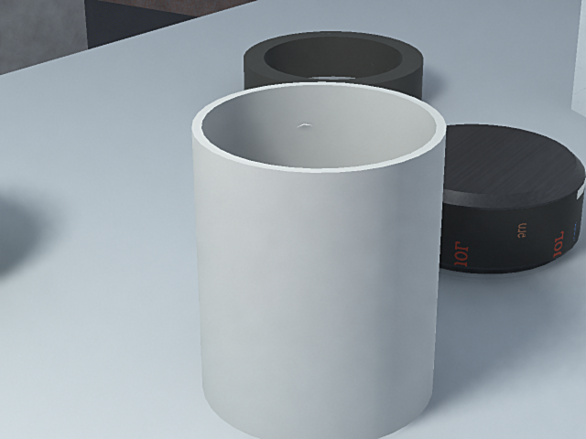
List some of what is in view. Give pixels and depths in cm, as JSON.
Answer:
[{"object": "can", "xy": [507, 199], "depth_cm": 47.9}]

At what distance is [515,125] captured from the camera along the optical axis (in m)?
0.645

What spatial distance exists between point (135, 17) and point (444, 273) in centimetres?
386.1

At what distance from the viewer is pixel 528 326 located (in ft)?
1.498

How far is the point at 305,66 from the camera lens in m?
0.712

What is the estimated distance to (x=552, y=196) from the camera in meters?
0.485

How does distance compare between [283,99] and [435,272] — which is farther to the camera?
[283,99]

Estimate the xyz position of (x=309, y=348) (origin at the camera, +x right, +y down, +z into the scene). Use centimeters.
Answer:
(0.5, 3.9, 37.4)

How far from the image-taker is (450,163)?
0.508 metres

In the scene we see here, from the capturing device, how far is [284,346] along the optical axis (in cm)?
37.5

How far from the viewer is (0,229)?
0.534 metres

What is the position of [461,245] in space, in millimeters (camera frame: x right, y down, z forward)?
(66, 10, 487)

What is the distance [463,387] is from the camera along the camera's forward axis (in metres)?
0.420

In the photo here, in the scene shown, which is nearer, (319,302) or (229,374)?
(319,302)

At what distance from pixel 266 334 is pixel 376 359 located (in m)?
0.035

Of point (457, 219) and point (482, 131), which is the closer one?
point (457, 219)

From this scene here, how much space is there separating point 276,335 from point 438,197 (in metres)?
0.065

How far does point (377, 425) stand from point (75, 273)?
162mm
